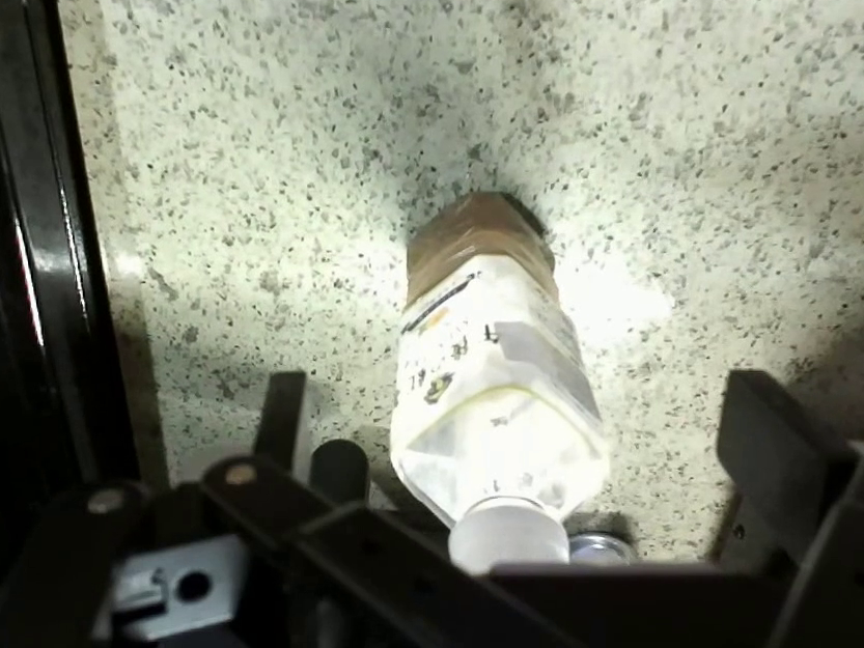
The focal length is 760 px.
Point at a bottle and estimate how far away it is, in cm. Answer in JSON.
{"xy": [500, 447], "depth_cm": 22.5}
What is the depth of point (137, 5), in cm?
32.7
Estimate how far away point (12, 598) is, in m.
0.089
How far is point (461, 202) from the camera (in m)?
0.350
